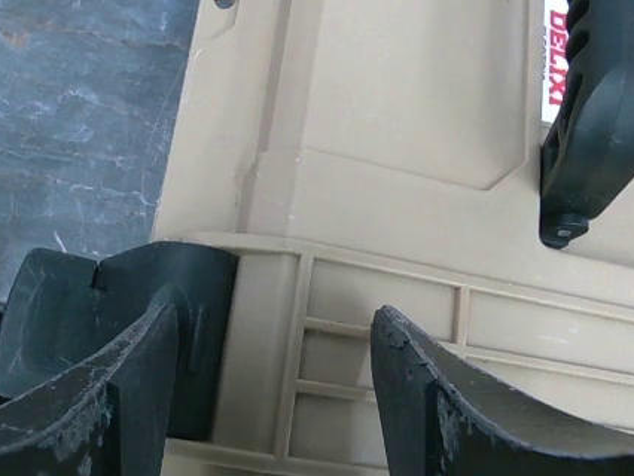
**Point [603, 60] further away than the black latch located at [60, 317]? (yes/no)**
no

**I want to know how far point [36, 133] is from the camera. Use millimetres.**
About 359 millimetres.

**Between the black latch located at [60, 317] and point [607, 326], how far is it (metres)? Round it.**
roughly 0.17 metres

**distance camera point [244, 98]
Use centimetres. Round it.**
It's about 20 centimetres away.

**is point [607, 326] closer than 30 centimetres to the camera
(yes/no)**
yes

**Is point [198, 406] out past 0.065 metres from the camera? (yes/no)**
yes

